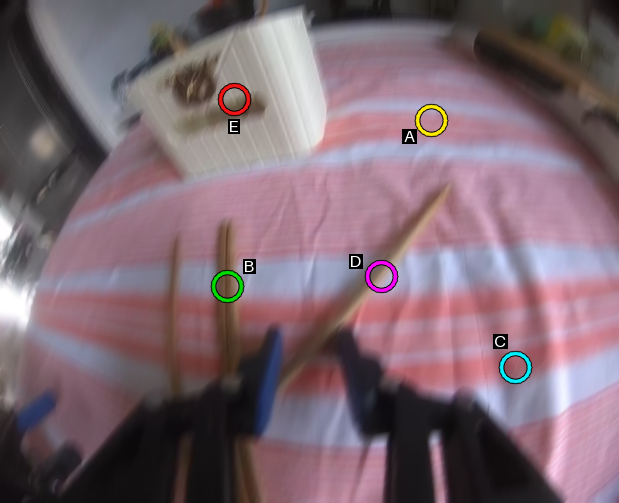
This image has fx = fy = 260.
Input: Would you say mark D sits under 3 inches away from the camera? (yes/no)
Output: No.
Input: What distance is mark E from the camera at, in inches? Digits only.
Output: 6.5
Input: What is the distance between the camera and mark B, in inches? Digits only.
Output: 6.0
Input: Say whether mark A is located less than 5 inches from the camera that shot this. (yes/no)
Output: No.
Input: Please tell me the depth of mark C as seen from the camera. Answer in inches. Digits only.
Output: 3.5
